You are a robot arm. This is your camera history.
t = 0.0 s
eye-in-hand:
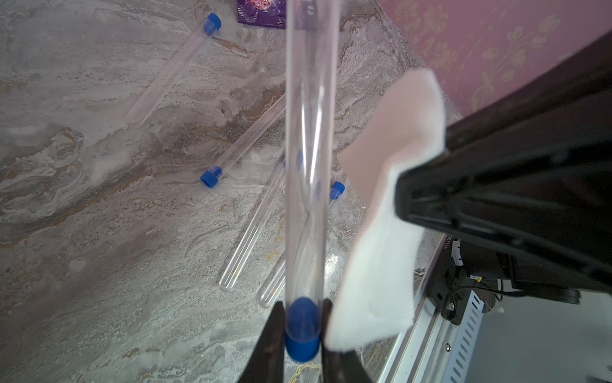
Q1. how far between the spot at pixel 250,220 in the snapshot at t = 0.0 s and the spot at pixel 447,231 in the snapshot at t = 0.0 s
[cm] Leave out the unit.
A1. 20.4

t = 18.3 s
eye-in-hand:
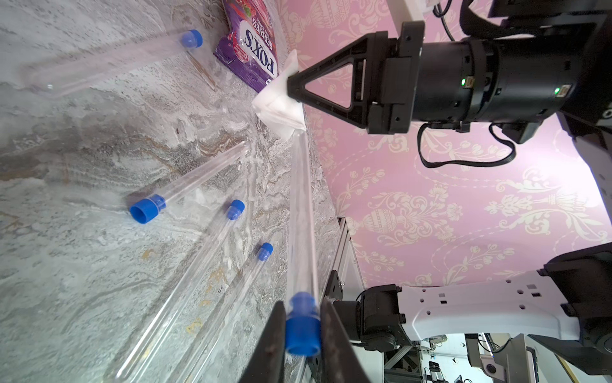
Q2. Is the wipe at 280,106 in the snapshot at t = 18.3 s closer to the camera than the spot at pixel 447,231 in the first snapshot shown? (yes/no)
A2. No.

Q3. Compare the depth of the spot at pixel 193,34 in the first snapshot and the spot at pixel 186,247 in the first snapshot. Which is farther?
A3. spot at pixel 193,34 in the first snapshot

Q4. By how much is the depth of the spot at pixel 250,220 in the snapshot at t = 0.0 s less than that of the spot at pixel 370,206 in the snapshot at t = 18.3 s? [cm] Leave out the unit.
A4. 42.8

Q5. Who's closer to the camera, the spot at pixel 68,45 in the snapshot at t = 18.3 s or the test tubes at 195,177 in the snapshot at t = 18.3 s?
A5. spot at pixel 68,45 in the snapshot at t = 18.3 s

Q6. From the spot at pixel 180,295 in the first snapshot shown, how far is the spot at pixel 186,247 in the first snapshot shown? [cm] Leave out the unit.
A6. 4.0

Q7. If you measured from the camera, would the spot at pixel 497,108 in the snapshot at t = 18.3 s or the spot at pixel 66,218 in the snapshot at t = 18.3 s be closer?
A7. spot at pixel 66,218 in the snapshot at t = 18.3 s

